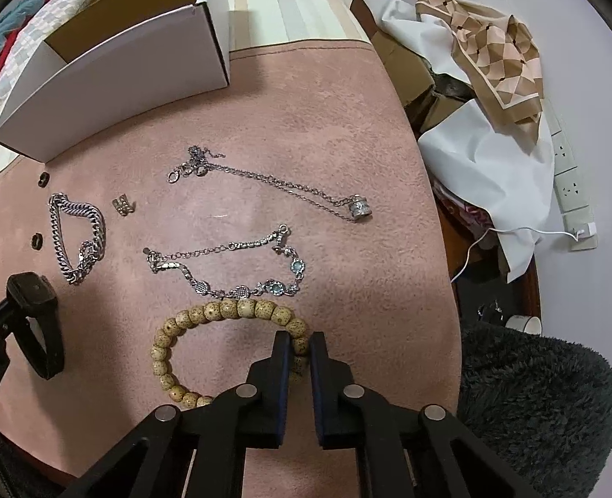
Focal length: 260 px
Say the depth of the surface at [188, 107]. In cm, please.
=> 14.2 centimetres
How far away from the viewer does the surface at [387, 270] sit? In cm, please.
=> 13.3 centimetres
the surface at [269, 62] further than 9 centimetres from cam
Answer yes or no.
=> Yes
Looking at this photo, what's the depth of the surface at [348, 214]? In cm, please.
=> 13.6 centimetres
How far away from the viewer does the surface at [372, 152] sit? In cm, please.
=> 14.1 centimetres
